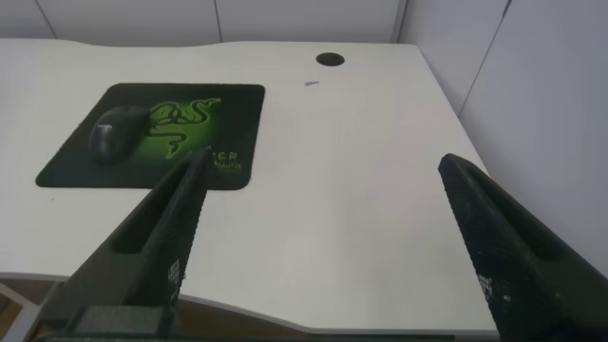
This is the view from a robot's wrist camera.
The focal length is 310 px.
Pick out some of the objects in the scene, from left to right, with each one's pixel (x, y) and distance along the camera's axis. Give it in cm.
black computer mouse: [119, 130]; 42.2 cm
black green mouse pad: [184, 118]; 48.9 cm

